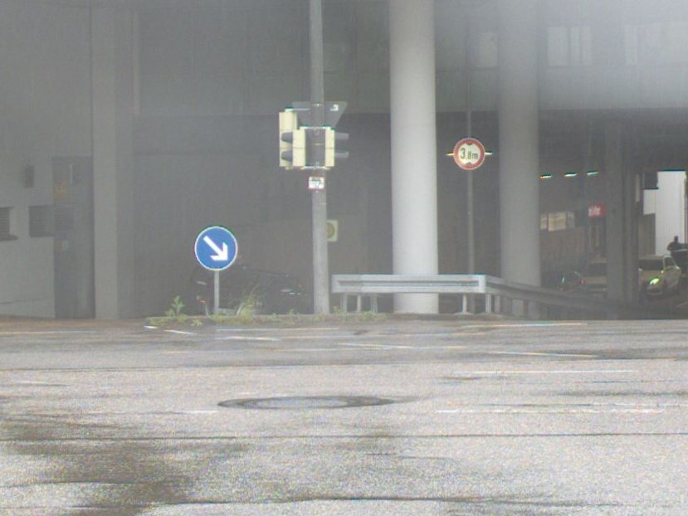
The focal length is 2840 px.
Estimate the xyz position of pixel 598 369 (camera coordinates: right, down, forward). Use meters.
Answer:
(2.09, 0.91, 23.31)

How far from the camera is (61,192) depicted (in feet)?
188

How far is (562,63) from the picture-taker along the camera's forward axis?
57.7 metres

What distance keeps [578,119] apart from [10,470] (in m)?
53.3

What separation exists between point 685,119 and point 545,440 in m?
51.4

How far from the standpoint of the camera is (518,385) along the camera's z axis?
21.2m

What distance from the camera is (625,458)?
1530 centimetres

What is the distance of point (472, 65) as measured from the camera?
5864 centimetres

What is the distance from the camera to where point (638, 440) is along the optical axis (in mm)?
16465

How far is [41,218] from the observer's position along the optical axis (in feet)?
185

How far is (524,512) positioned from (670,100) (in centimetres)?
4537

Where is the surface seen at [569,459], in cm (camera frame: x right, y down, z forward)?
(121, 108, 1534)

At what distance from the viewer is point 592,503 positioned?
12.9 m

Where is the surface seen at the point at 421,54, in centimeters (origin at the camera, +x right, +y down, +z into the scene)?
(136, -357, 5011)

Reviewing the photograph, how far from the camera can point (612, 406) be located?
19.3 metres
